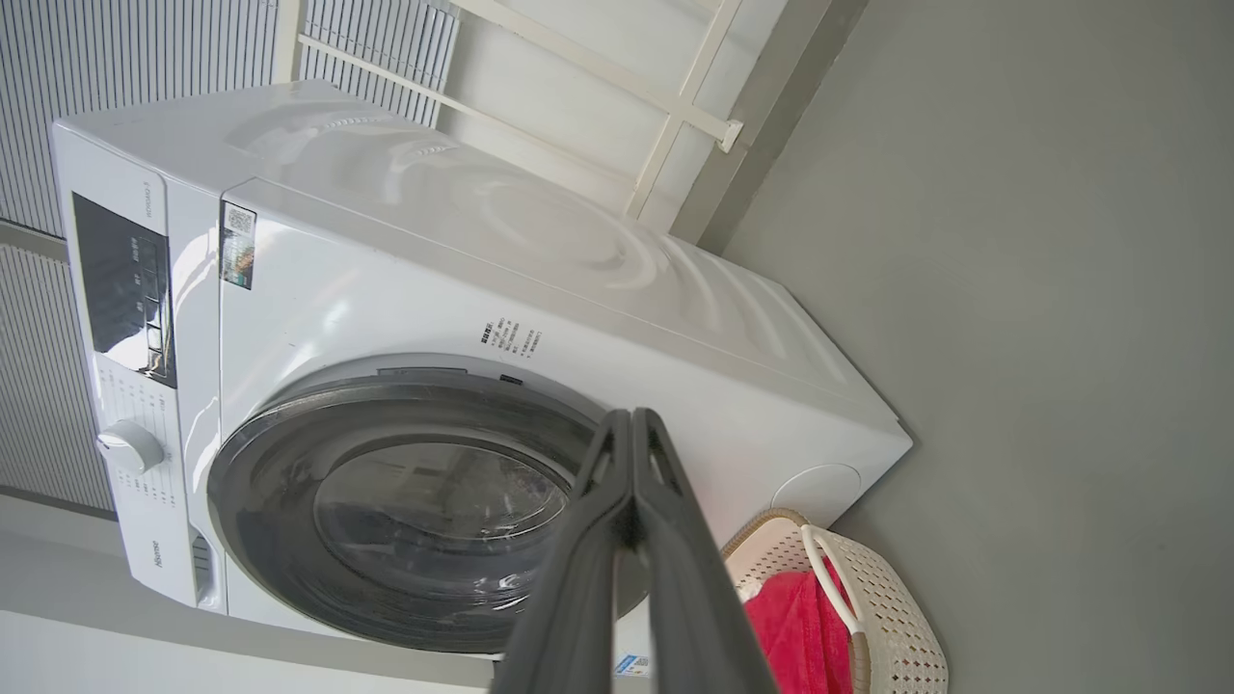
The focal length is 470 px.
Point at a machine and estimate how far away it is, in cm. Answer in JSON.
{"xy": [578, 290], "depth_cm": 46.7}
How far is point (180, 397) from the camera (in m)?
0.432
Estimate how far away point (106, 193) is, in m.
0.333
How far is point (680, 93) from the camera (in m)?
1.147
